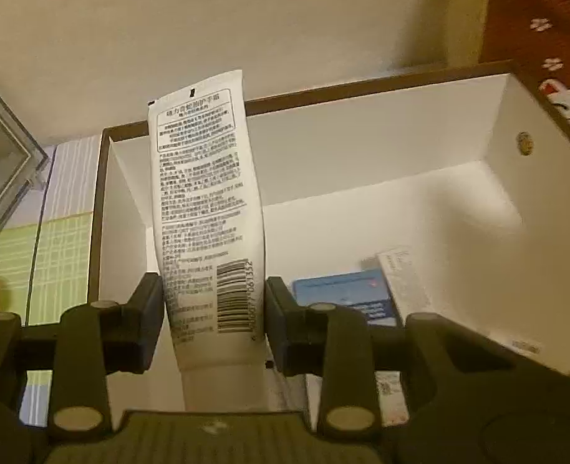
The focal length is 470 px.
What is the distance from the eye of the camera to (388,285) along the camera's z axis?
32.0cm

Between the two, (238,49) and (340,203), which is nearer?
(340,203)

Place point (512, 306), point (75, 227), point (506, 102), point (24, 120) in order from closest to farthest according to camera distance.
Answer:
point (512, 306) < point (506, 102) < point (75, 227) < point (24, 120)

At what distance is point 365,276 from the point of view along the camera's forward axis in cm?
32.2

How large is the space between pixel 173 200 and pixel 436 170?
1.081 ft

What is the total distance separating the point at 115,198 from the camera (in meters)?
0.310

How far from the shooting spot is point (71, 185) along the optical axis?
441mm

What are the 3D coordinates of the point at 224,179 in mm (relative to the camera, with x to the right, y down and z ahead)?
(-21, -18, 161)

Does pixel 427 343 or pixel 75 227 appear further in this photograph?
pixel 75 227

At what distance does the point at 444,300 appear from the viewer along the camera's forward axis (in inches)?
13.82

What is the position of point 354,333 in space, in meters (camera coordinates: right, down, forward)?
(0.015, 0.021, 0.095)

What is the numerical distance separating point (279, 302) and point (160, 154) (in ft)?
0.259

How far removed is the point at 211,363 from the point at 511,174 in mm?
353

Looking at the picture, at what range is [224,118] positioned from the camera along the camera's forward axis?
167 millimetres

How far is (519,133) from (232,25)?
30.1 cm

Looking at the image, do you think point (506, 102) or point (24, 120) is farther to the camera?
point (24, 120)

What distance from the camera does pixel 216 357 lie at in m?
0.147

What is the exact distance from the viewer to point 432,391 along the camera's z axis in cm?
7.4

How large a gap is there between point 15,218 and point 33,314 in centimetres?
12.2

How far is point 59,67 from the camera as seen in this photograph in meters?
0.416

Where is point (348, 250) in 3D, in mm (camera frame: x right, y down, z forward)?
(52, 15, 384)

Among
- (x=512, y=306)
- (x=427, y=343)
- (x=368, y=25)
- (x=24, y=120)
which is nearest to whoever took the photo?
(x=427, y=343)

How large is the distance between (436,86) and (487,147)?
11.3cm
